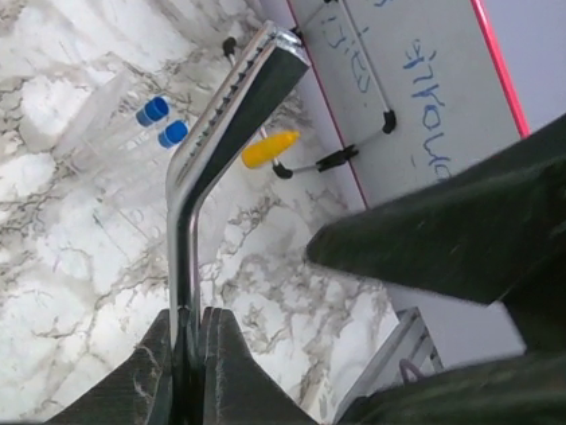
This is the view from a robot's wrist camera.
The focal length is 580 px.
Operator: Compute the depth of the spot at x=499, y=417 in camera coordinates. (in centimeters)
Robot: Approximately 12.0 cm.
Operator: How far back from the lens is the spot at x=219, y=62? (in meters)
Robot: It's about 0.603 m away.
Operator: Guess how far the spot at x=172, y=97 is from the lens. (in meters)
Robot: Looks like 0.514 m.
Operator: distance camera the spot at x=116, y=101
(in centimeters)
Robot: Roughly 44.2 cm.
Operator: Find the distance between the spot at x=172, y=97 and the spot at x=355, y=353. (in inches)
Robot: Best guess: 13.0 in.
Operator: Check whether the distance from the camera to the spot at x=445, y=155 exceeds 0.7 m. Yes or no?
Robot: No
